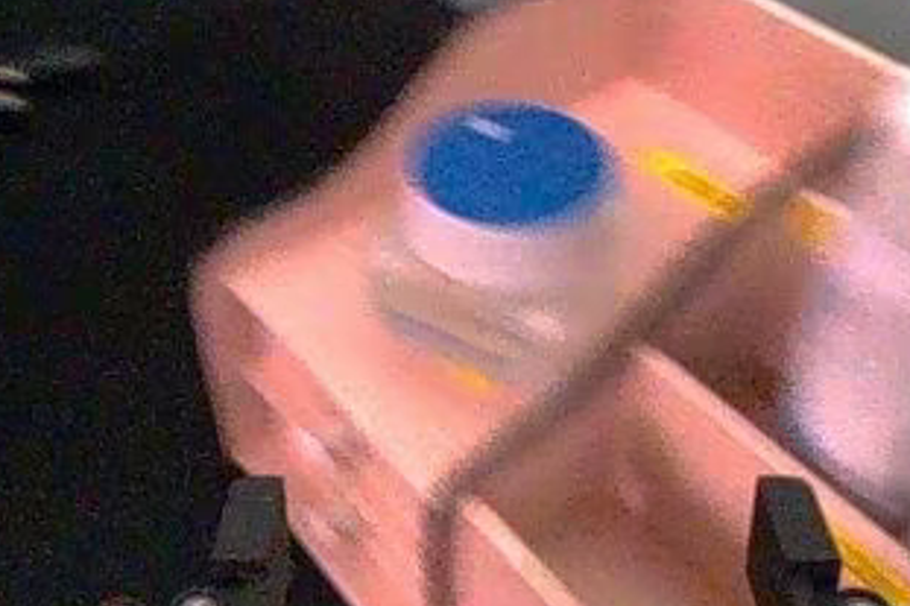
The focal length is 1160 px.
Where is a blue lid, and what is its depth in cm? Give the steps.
Location: (495, 162)
Edges: (408, 165), (610, 165)
Size in pixels = 610 - 408 = 202 px
Physical size: about 5.1 cm
Depth = focal length * physical size / size in pixels = 1160 * 5.1 / 202 = 29.3 cm
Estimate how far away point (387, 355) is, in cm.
31.7
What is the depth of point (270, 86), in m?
0.569
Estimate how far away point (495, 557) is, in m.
0.264
